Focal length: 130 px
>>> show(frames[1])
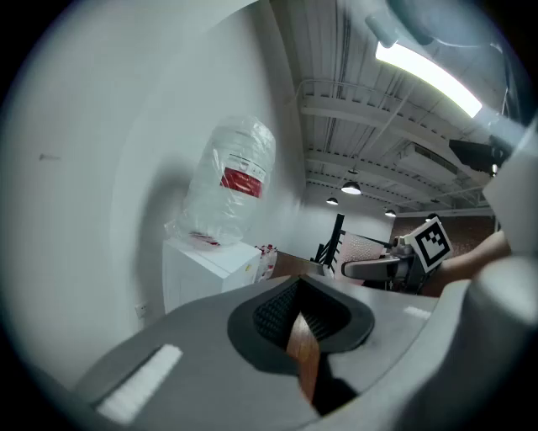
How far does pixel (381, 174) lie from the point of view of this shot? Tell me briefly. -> The depth of pixel (381, 174) is 2794 mm.
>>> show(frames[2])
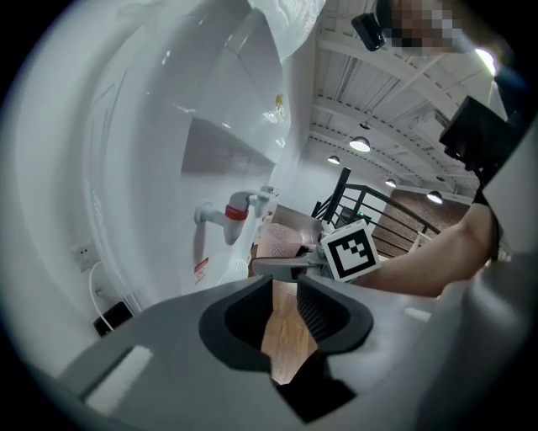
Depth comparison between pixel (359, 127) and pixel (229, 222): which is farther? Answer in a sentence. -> Of pixel (359, 127) and pixel (229, 222), the one farther from the camera is pixel (359, 127).
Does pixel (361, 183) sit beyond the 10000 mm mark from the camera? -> no
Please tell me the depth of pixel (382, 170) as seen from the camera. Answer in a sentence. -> From where the picture was taken, pixel (382, 170) is about 4440 mm away.
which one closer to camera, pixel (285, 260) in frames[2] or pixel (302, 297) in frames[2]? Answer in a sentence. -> Comparing how far pixel (285, 260) in frames[2] and pixel (302, 297) in frames[2] are from the camera, the nearer is pixel (302, 297) in frames[2].
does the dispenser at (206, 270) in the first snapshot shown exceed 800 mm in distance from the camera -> no
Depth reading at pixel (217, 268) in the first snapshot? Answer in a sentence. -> Pixel (217, 268) in the first snapshot sits 342 mm from the camera.
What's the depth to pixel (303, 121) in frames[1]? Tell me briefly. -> The depth of pixel (303, 121) in frames[1] is 2178 mm.
